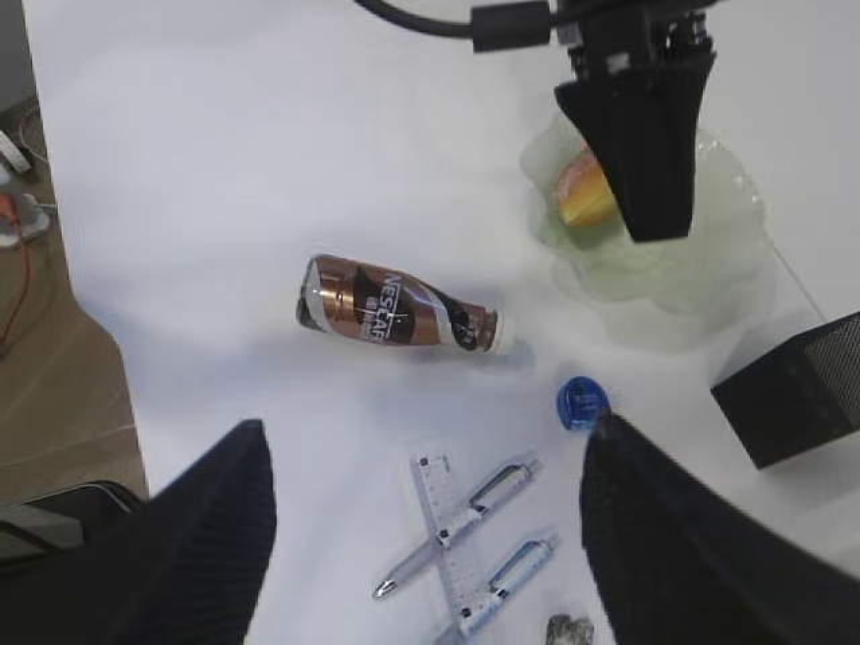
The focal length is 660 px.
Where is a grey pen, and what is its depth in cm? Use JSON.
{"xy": [512, 477], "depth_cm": 48.1}
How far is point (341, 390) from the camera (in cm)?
50.3
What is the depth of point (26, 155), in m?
1.53
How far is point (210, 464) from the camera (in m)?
0.10
